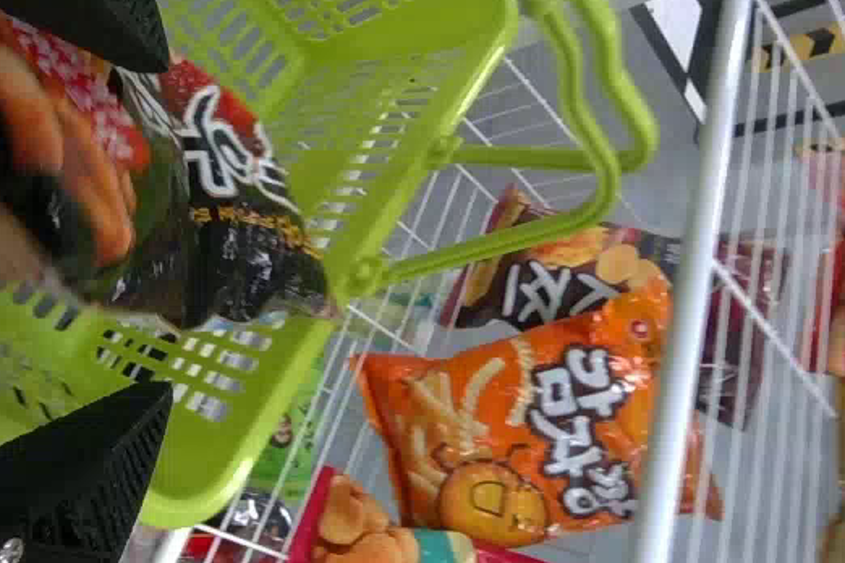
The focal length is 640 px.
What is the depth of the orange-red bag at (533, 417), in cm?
44.4
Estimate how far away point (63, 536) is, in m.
0.102
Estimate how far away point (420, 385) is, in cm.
44.0
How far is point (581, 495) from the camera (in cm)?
43.2
